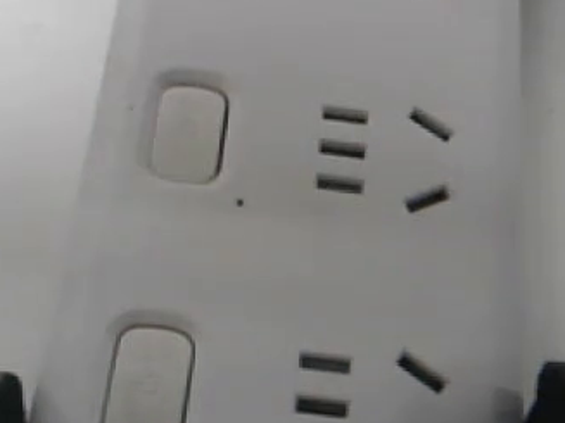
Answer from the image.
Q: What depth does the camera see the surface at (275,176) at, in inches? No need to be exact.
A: About 5 inches from the camera.
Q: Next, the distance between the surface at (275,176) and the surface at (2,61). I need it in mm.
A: Around 75 millimetres, point to point.
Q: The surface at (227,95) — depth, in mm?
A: 130 millimetres.
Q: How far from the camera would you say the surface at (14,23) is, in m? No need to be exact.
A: Depth: 0.17 metres.
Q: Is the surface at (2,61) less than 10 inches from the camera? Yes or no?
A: Yes.
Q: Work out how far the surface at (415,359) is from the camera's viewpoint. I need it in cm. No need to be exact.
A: I'd say 12 centimetres.
